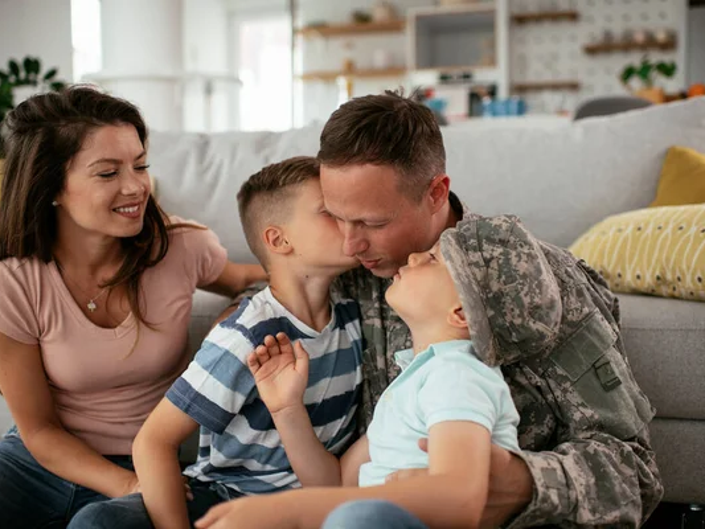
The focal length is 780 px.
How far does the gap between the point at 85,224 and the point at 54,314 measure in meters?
0.17

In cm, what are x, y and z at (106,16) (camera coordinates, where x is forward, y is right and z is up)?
(525, -166, 167)

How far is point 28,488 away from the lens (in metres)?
1.40

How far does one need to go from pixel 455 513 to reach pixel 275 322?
0.48 metres

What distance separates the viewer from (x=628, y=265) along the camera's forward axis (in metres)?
1.80

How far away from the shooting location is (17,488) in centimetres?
138

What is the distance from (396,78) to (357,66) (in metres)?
0.51

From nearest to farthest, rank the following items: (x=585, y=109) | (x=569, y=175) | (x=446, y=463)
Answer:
(x=446, y=463), (x=569, y=175), (x=585, y=109)

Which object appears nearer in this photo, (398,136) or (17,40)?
(398,136)

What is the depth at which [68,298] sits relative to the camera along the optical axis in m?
1.42

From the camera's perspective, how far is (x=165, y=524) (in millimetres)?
1185

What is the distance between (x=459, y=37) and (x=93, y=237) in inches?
280

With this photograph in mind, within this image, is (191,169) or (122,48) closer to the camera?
(191,169)

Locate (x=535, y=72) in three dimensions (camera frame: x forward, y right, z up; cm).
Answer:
(788, 184, 195)

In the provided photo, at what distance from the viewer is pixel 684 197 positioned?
202cm

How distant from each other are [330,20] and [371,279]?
25.5ft

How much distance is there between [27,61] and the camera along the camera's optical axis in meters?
3.71

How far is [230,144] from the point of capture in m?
2.50

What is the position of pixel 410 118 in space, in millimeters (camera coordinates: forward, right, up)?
(1239, 92, 232)

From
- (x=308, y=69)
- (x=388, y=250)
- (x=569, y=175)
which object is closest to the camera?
(x=388, y=250)

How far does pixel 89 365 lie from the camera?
142 centimetres

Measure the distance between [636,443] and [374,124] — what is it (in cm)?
60
